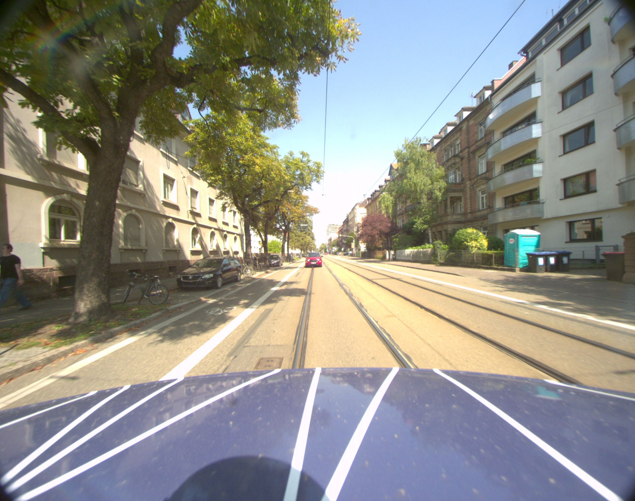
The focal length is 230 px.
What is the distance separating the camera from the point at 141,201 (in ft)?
40.9

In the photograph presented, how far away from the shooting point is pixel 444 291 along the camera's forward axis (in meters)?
8.75

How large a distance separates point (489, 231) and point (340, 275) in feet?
54.7

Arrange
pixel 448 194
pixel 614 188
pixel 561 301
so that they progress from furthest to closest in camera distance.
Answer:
pixel 448 194 → pixel 614 188 → pixel 561 301

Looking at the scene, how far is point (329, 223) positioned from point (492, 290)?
159 feet

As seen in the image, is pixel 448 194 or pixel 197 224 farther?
pixel 448 194

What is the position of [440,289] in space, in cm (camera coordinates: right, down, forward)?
(491, 157, 907)

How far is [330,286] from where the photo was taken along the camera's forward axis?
10952mm

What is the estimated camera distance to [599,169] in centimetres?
1304

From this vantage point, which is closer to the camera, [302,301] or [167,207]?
[302,301]

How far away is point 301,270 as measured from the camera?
67.5 ft

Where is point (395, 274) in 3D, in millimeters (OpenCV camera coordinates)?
(5147, 1590, 15103)

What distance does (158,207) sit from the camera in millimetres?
13777

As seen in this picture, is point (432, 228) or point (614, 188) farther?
point (432, 228)

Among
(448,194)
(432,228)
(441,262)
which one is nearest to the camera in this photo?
(441,262)

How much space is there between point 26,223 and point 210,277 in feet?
19.0

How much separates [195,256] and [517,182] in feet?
83.2

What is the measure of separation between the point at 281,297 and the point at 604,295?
10.5 m

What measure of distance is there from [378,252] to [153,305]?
36.1 metres

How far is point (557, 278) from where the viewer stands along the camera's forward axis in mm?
10141

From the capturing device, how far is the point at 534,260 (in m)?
11.8

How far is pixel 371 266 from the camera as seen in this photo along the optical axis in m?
22.6

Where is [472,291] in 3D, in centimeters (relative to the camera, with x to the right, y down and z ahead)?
(582, 155, 854)
